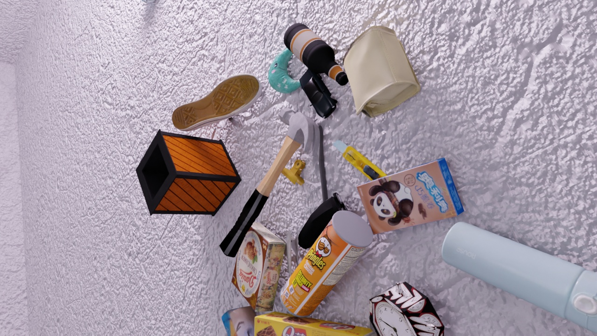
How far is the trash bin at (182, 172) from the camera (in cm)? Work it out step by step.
Opposite edges: (136, 172), (238, 172)
True size across the view ≈ 24.4 cm
Size in the image = 238 − 136 = 102 px
Focal length ≈ 430 px
Distance from the camera = focal length × true size / size in the image = 430 × 24.4 / 102 = 102.9 cm
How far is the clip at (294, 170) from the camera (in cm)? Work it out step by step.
Opposite edges: (299, 159), (299, 184)
True size across the view ≈ 5.3 cm
Size in the image = 184 − 159 = 25 px
Distance from the camera = focal length × true size / size in the image = 430 × 5.3 / 25 = 91.2 cm
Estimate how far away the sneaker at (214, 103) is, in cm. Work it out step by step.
Opposite edges: (173, 125), (259, 82)
True size across the view ≈ 23.0 cm
Size in the image = √((259 − 173)² + (125 − 82)²) = 96 px
Distance from the camera = focal length × true size / size in the image = 430 × 23.0 / 96 = 103.0 cm
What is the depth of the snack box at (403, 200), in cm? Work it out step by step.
Opposite edges: (366, 213), (455, 184)
True size across the view ≈ 14.8 cm
Size in the image = √((455 − 366)² + (213 − 184)²) = 94 px
Distance from the camera = focal length × true size / size in the image = 430 × 14.8 / 94 = 67.7 cm
